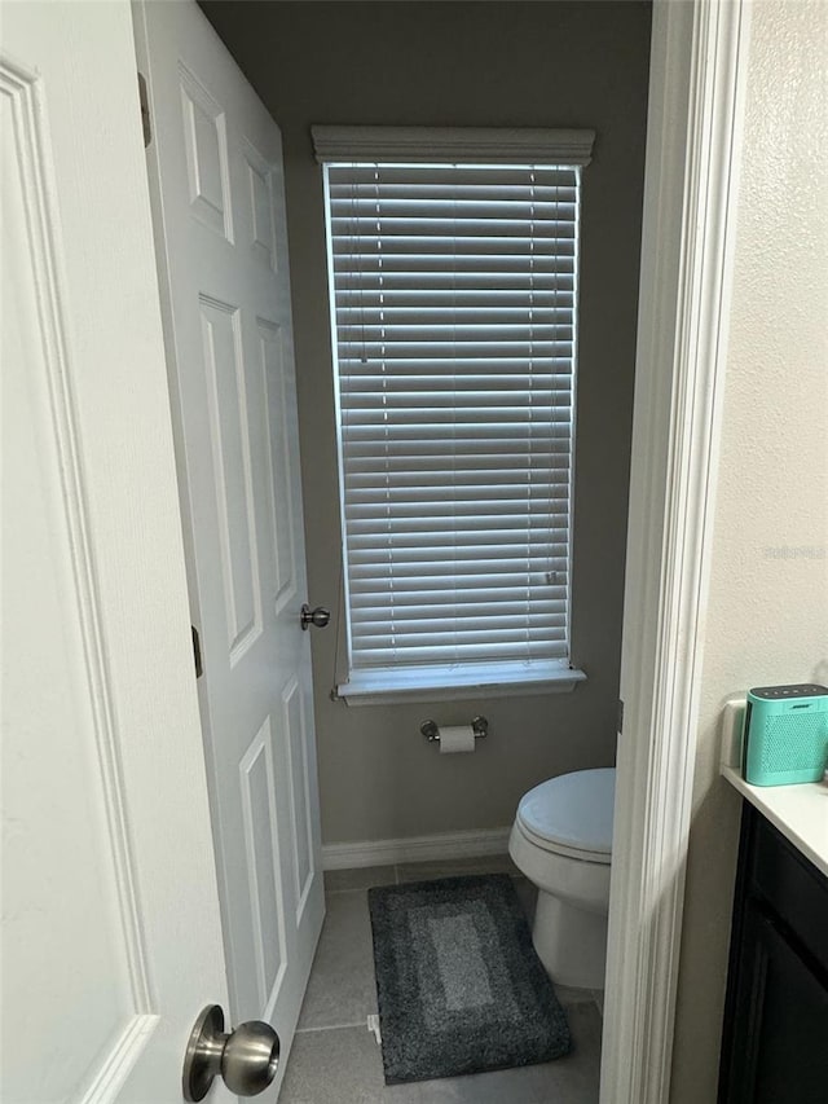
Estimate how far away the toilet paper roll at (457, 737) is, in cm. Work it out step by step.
Edge pixels: (439, 739), (475, 739)
Actual span ≈ 11.1 cm
Apparent span = 475 - 439 = 36 px
Focal length ≈ 720 px
Distance from the camera = focal length × actual span / apparent span = 720 × 11.1 / 36 = 222.0 cm
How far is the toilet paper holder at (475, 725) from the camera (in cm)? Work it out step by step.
Edge pixels: (421, 733), (488, 727)
Actual span ≈ 21.2 cm
Apparent span = √((488 - 421)² + (733 - 727)²) = 67 px
Distance from the camera = focal length × actual span / apparent span = 720 × 21.2 / 67 = 227.8 cm
